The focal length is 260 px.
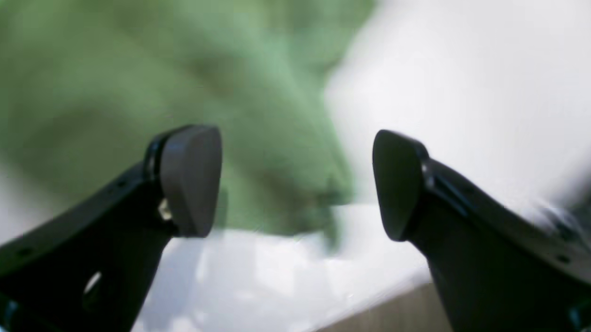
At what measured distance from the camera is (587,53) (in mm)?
291

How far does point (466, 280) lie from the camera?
61 mm

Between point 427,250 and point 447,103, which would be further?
point 447,103

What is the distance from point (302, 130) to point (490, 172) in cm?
22.4

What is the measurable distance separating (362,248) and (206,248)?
14.9 cm

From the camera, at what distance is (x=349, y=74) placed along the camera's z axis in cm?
25.8

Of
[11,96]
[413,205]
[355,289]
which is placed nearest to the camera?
[413,205]

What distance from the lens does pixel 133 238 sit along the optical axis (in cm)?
6.6

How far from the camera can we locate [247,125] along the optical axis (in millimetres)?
224

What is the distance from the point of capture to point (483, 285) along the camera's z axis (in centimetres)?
5.7

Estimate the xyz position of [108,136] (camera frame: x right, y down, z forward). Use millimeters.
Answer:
(-141, -22, 193)

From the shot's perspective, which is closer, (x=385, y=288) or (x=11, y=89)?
(x=11, y=89)

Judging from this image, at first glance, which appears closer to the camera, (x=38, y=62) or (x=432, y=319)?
(x=38, y=62)

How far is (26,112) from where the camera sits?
0.576 feet

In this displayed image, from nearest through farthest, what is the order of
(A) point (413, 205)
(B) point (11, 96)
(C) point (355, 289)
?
(A) point (413, 205) → (B) point (11, 96) → (C) point (355, 289)

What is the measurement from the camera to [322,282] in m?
0.241

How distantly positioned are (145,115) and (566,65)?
1.450 ft

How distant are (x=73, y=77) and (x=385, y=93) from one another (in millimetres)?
270

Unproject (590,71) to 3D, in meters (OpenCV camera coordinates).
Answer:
(0.342, -0.110, 0.292)

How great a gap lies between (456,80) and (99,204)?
32.9cm

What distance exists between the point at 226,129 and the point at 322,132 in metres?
0.088

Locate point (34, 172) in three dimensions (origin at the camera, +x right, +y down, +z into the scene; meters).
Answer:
(-0.183, 0.004, 0.177)

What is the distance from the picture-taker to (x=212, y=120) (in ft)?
0.716
